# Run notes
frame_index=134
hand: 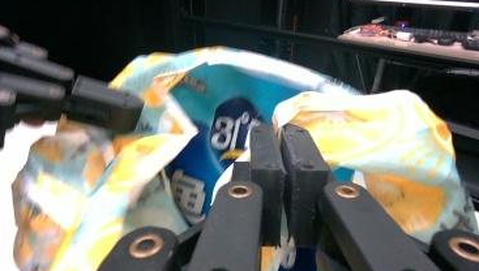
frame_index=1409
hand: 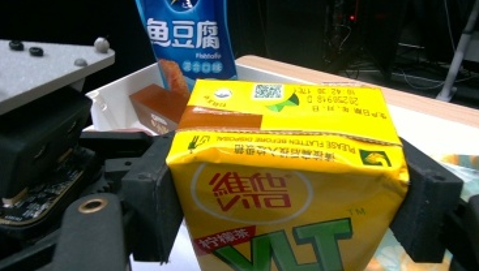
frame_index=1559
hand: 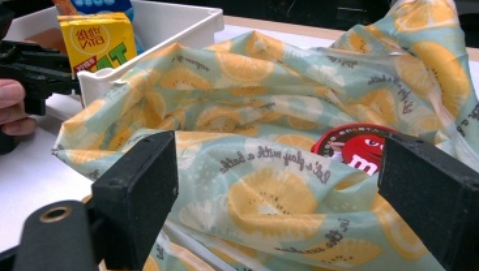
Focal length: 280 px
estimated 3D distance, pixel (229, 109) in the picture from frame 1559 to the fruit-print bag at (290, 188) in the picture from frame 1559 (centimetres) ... 16
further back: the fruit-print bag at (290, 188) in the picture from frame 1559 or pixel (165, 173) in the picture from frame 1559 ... fruit-print bag at (290, 188) in the picture from frame 1559
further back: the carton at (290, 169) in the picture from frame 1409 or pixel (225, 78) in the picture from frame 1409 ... pixel (225, 78) in the picture from frame 1409
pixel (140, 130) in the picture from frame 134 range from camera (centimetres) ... 20
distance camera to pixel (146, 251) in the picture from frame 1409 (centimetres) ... 7
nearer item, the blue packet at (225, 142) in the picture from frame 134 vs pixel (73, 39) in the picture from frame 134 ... blue packet at (225, 142) in the picture from frame 134
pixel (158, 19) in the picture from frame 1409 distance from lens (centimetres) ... 40
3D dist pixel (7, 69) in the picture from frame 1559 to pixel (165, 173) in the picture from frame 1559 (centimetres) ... 26
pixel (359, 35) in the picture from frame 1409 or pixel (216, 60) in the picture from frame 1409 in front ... pixel (216, 60) in the picture from frame 1409
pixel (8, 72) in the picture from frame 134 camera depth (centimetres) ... 17
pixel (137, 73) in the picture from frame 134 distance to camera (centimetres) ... 22
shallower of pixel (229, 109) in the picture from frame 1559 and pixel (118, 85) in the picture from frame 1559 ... pixel (118, 85) in the picture from frame 1559
